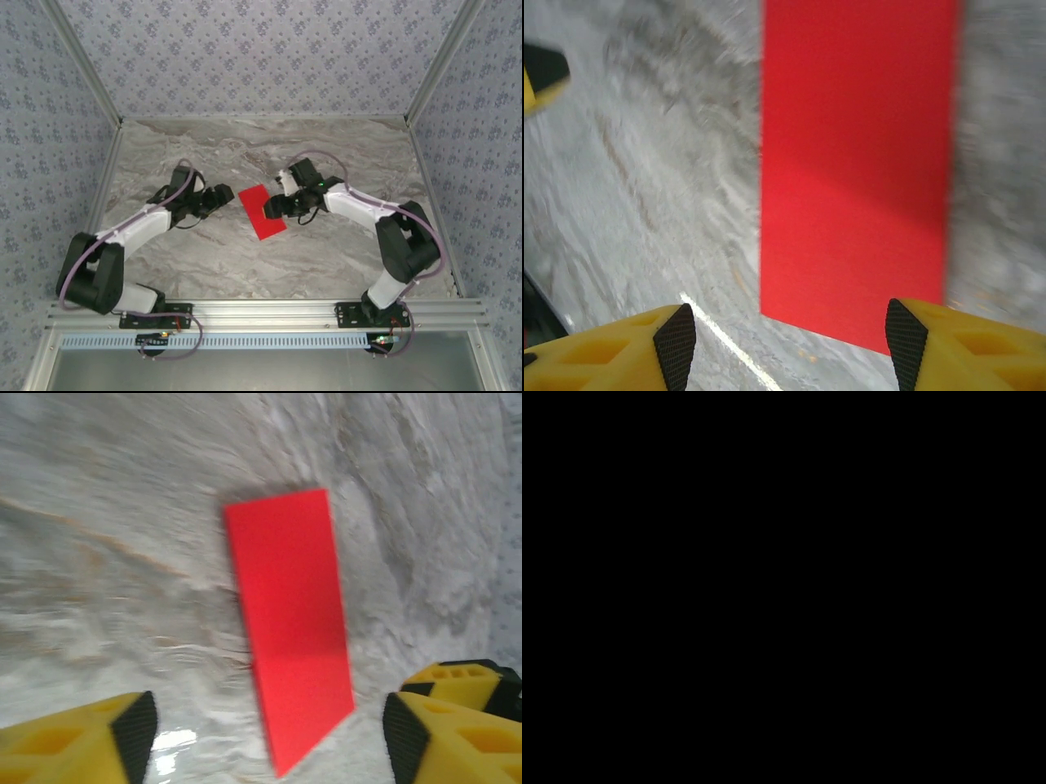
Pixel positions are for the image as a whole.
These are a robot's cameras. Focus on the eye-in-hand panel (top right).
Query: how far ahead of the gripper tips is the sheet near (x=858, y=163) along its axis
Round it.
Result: ~8 cm
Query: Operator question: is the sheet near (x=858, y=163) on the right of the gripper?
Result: yes
